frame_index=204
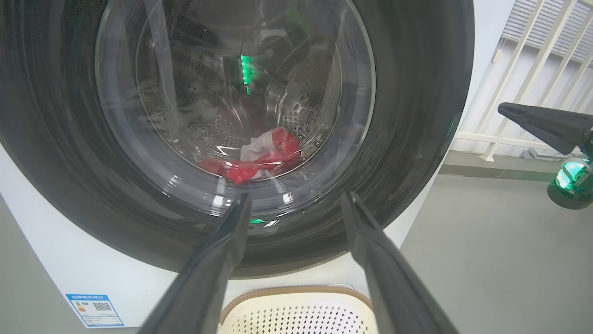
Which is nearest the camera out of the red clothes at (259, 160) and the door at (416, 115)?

I'd say the door.

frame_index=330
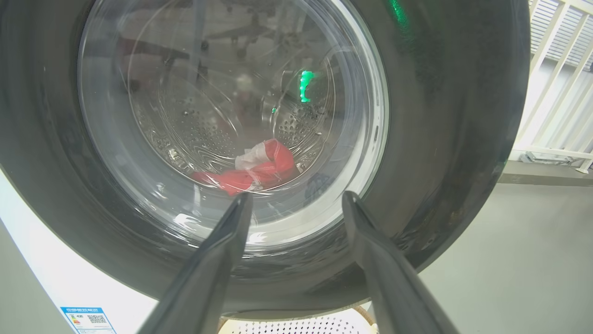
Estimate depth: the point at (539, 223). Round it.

The camera is 109 cm from the point at (539, 223).

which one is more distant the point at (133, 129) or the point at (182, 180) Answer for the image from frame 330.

It would be the point at (182, 180).

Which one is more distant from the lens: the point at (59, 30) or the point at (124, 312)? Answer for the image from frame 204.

The point at (124, 312) is deeper.

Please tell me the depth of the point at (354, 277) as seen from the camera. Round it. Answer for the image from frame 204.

Approximately 50 cm.

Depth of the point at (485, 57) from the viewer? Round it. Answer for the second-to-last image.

I'd estimate 28 cm.

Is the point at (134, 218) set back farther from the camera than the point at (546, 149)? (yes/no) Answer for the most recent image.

no

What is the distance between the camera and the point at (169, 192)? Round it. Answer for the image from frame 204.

It's about 34 cm away.

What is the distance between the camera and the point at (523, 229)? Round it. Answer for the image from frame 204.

The camera is 101 cm from the point at (523, 229).

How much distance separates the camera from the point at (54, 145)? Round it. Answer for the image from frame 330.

Looks like 25 cm.

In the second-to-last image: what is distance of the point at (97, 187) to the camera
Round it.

Roughly 29 cm from the viewpoint.

